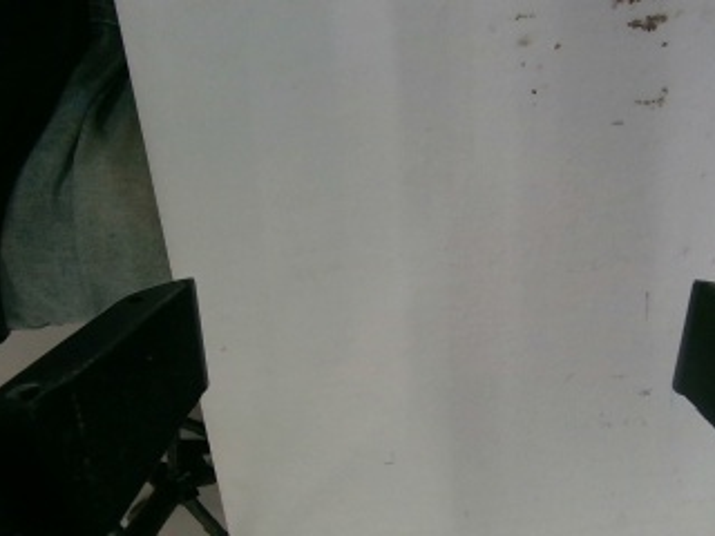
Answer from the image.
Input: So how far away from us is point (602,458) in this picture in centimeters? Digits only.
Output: 24.8
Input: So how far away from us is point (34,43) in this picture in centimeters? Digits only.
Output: 31.4
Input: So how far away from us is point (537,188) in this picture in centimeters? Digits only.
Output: 22.2
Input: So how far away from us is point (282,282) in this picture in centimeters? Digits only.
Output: 24.6
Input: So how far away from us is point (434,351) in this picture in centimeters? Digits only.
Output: 24.5
